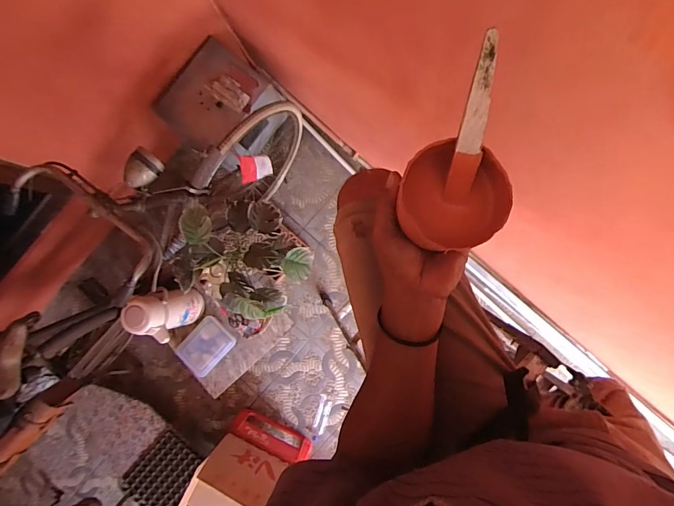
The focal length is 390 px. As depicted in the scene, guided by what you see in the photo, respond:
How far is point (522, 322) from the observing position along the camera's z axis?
1.911m

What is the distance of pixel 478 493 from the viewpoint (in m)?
0.300

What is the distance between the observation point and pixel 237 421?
6.226 ft

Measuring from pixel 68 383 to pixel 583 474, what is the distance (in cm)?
175.5

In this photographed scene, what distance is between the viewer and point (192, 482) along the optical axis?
58.23 inches

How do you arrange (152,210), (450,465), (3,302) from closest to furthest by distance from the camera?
(450,465)
(152,210)
(3,302)

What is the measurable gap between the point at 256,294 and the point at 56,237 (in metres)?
1.238

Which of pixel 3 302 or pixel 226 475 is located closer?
pixel 226 475

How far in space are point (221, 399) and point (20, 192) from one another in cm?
134.3

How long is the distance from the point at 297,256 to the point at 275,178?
0.808 metres

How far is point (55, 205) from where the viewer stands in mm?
1797

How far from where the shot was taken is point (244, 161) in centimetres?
146.0

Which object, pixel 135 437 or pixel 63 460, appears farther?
pixel 63 460

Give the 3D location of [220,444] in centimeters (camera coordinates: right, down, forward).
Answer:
(-48.7, 79.7, 162.8)

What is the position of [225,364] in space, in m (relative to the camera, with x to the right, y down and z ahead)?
(-0.496, 0.496, 1.743)

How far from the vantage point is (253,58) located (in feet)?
6.153

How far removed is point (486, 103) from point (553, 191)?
2.398ft

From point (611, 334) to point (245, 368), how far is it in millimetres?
1493

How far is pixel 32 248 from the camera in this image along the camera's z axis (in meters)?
1.787

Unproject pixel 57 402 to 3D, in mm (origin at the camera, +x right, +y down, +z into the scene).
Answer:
(-1020, 546, 1424)

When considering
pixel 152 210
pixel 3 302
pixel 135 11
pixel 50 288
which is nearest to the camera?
pixel 152 210

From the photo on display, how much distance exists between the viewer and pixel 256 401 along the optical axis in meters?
1.969

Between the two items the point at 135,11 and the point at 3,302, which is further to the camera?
the point at 3,302
